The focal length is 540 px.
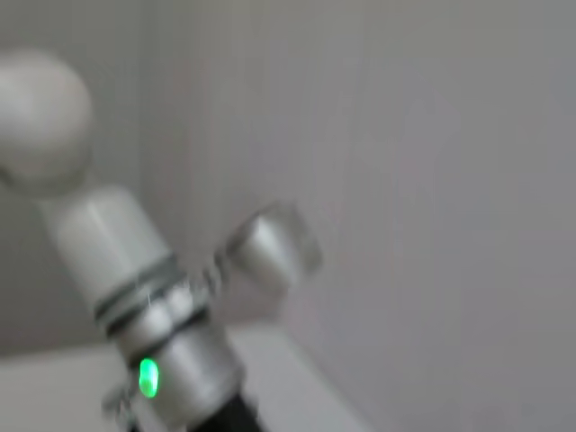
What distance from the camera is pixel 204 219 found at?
1056mm

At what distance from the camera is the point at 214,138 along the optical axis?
39.19 inches

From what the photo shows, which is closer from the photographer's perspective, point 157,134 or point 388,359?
point 388,359

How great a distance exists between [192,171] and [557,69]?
750 mm

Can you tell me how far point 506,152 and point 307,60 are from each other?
334 mm

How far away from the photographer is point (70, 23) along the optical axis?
1.118 m

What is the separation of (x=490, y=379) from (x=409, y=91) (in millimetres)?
313

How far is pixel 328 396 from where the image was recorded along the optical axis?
765 mm

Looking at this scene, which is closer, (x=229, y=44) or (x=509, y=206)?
(x=509, y=206)

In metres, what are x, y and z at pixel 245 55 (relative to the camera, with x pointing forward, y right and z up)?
(0.878, -0.078, 0.260)

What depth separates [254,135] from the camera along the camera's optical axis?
0.880 m

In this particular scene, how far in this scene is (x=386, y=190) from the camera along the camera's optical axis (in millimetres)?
642

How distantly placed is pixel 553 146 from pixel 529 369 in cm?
20.9

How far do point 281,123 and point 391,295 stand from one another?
1.031 feet

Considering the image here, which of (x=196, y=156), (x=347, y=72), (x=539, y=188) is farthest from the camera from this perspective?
(x=196, y=156)

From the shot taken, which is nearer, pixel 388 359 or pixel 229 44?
pixel 388 359

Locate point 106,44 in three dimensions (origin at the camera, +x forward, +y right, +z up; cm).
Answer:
(114.4, -39.0, 36.0)

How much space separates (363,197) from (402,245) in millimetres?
84

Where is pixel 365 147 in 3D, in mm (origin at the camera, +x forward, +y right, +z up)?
(665, 88, 86)

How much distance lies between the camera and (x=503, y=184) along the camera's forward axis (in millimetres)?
520

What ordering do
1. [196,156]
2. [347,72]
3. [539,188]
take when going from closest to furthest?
1. [539,188]
2. [347,72]
3. [196,156]

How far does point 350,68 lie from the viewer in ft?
2.224

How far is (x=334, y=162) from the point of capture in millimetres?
718
